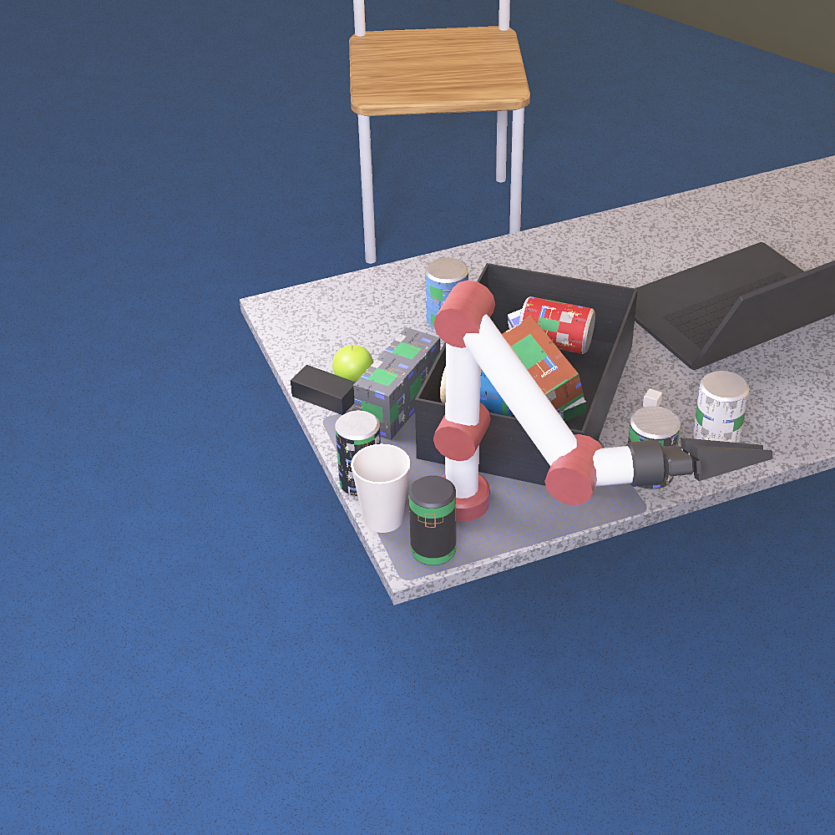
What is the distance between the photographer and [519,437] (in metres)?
2.10

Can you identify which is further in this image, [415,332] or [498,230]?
[498,230]

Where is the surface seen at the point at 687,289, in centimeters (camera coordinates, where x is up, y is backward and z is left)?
(22.8, -250.5, -48.1)

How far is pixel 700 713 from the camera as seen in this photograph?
257.3cm

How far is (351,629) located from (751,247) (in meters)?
1.05

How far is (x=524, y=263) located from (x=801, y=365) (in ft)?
1.78

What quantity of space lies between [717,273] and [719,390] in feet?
1.54

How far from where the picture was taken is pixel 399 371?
2213 millimetres

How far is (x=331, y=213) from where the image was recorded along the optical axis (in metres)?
3.90

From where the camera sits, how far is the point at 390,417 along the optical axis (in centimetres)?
219.7

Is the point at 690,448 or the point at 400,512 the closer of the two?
the point at 690,448

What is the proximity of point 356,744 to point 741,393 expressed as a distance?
958 mm

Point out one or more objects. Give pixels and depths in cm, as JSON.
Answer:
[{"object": "block", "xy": [652, 398], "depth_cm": 225.9}]

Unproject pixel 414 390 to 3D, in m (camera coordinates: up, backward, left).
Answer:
(0.043, -2.251, 0.005)

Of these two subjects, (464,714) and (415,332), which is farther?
(464,714)

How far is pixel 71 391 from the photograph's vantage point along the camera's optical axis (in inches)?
130.84

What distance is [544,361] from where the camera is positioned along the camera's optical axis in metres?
2.13

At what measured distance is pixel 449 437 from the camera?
198.8 centimetres
